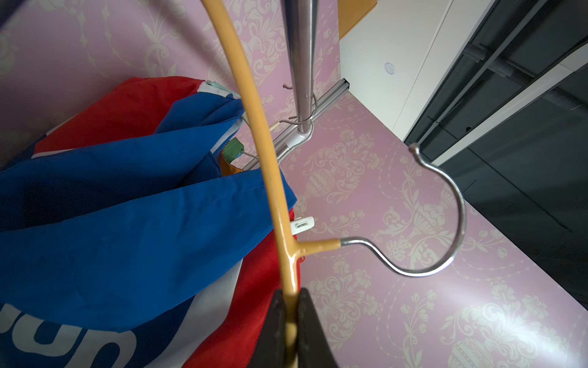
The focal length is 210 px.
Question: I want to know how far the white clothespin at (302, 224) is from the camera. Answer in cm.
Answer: around 24.0 centimeters

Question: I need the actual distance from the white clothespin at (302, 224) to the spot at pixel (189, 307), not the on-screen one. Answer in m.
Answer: around 0.155 meters

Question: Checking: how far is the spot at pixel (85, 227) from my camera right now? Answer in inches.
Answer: around 5.7 inches

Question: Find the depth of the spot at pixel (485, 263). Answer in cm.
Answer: around 53.3 centimeters

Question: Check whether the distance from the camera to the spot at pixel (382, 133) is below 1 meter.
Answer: yes

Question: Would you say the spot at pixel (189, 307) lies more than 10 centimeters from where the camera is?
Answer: yes

